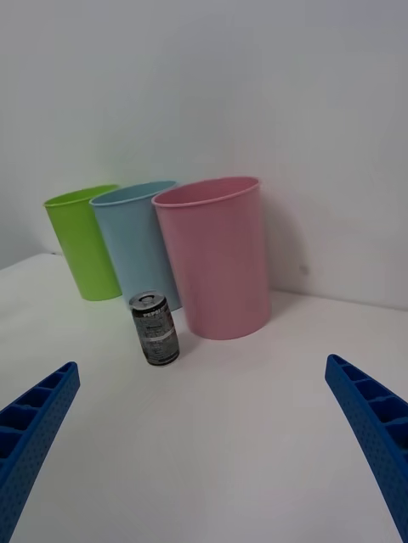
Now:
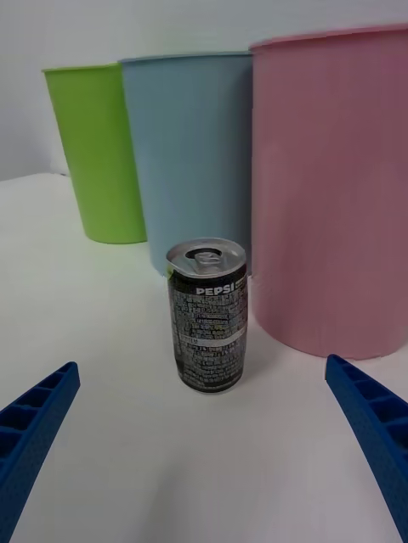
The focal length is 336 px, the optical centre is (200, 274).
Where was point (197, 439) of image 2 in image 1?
[157, 384]
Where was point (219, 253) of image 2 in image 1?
[153, 296]
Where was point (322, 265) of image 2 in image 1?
[204, 293]
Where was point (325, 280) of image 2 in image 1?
[208, 300]
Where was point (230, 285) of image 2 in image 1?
[158, 310]
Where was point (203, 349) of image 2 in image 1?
[154, 343]
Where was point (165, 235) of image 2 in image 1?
[132, 290]
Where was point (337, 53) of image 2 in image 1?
[179, 212]
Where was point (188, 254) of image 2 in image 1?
[139, 300]
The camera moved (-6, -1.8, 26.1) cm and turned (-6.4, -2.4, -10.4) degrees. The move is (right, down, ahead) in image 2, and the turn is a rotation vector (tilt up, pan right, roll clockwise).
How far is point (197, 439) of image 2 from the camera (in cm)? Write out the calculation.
Same point in image 1: (157, 384)
Lens distortion: small
Corrected for the turn = (157, 384) rotated by (6.4, 2.4, 10.4) degrees = (157, 336)
Disparity in y = 336 - 439 = -103 px
Pixels from centre = 336 - 274 = 62 px
Depth = (focal length × move down - pixels from centre × move ahead) / disparity = (336 × (-1.8) - 62 × 26.1) / (-103) = (-604.8 - 1618.2) / (-103) = -2223 / (-103) = 21.6 cm
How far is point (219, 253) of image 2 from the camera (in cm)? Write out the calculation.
Same point in image 1: (153, 296)
Lens distortion: small
Corrected for the turn = (153, 296) rotated by (6.4, 2.4, 10.4) degrees = (167, 251)
Disparity in x = 167 - 219 = -52 px
Pixels from centre = 167 - 200 = -33 px
Depth = (focal length × move right - pixels from centre × move ahead) / disparity = (336 × (-6) - (-33) × 26.1) / (-52) = (-2016 - (-861.3)) / (-52) = -1154.7 / (-52) = 22.2 cm
